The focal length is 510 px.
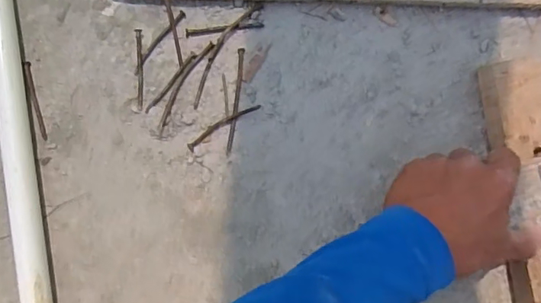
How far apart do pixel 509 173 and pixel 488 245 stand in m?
0.058

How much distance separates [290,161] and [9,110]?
25.7 cm

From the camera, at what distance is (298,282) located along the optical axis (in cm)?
30.6

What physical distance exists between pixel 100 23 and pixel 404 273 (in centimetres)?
35.5

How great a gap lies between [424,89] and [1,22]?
399 millimetres

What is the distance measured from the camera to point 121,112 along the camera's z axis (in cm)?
47.8

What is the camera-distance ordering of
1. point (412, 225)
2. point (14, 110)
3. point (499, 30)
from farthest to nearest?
point (499, 30) → point (14, 110) → point (412, 225)

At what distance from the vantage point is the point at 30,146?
457 mm

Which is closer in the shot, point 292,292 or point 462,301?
point 292,292

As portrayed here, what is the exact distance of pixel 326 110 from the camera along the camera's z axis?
48.7 centimetres

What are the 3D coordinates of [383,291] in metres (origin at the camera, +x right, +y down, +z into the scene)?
(0.071, 0.088, 0.321)

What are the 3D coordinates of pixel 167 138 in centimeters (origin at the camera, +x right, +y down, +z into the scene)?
(-9.7, -1.2, 47.7)

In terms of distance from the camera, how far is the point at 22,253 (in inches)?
17.20

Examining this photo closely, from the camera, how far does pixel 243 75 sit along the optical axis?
485 millimetres

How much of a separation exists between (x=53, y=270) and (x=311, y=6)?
1.141 ft

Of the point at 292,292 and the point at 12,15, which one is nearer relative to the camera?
the point at 292,292

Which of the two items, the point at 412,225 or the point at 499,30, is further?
the point at 499,30

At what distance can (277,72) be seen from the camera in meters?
0.487

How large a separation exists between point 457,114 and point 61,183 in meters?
0.382

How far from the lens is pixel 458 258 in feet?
1.140

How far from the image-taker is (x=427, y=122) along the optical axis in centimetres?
48.9

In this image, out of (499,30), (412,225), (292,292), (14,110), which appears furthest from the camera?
(499,30)

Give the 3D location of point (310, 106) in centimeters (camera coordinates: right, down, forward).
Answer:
(3.8, -4.3, 48.7)
